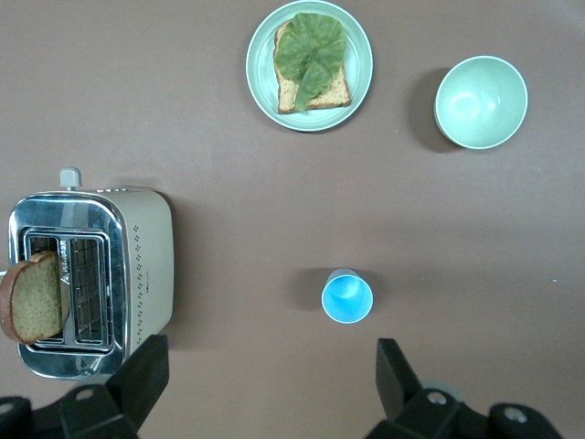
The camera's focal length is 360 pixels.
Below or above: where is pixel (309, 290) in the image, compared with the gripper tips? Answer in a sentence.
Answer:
In the image, pixel (309, 290) is above the gripper tips.
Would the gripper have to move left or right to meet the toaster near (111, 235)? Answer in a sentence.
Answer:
In this image, the toaster near (111, 235) sits on the gripper's left.
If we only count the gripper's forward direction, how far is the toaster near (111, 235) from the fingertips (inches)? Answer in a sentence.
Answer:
Depth-wise, along the approach, the toaster near (111, 235) lies in front of the fingers by 11.2 inches.
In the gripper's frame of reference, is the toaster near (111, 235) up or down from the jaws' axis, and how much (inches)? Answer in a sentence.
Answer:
To bring the jaws onto the toaster near (111, 235) vertically in the wrist view, the gripper should travel 0.9 inches up.
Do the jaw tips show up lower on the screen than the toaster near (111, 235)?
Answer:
Yes.
